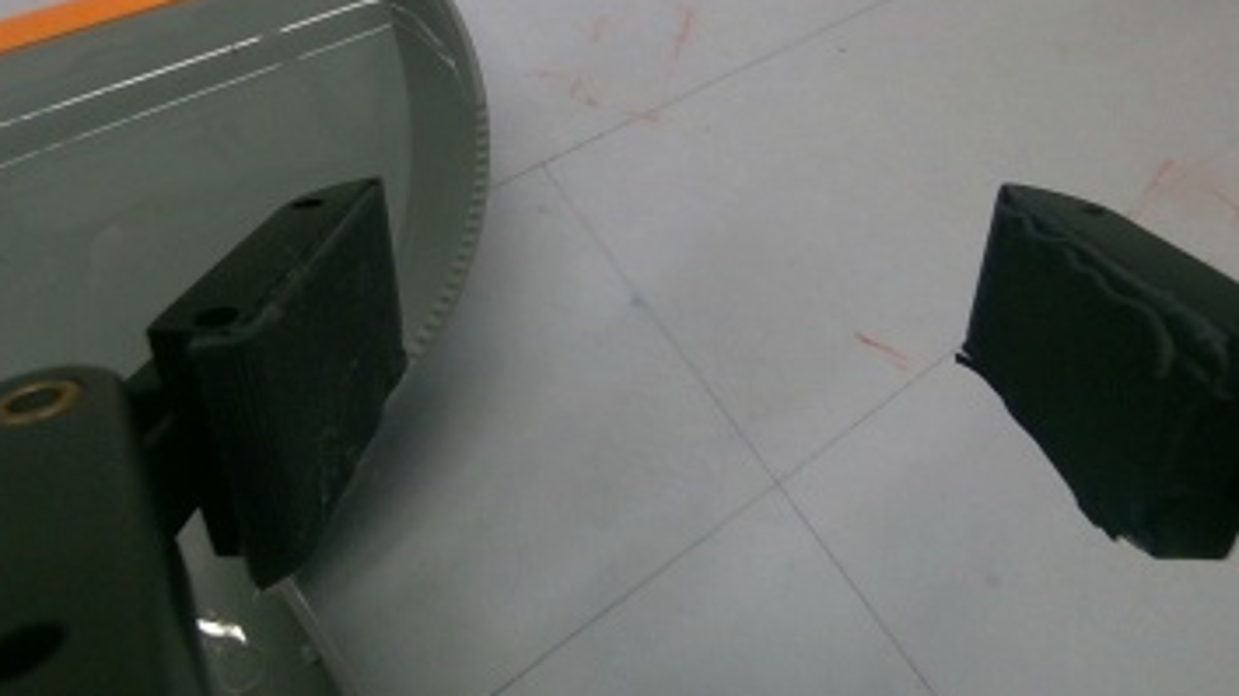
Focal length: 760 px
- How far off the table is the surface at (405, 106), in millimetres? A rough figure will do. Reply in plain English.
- Relative to the table, the height of the surface at (405, 106) is 0 millimetres.
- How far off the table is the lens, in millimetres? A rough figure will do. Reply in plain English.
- The camera is 151 millimetres above the table.
